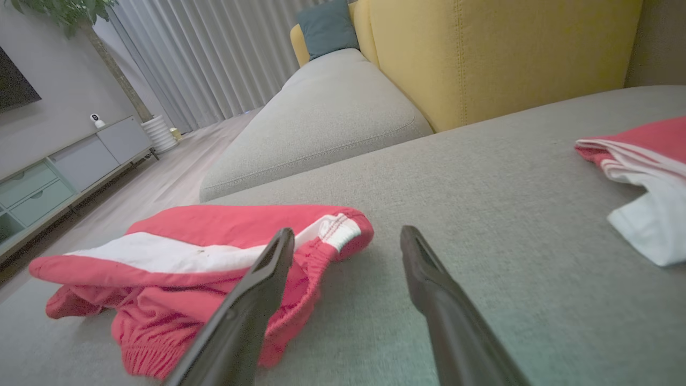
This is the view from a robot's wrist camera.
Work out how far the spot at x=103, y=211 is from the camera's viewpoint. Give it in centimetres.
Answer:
about 189.2 centimetres
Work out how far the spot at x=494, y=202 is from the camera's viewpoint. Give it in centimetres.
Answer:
about 19.8 centimetres
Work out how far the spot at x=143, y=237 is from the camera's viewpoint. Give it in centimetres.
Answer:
about 22.8 centimetres
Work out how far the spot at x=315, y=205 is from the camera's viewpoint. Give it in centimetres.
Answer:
about 20.3 centimetres
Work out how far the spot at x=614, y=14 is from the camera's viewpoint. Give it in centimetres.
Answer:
about 35.2 centimetres
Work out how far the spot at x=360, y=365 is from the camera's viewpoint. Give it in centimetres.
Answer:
about 13.7 centimetres
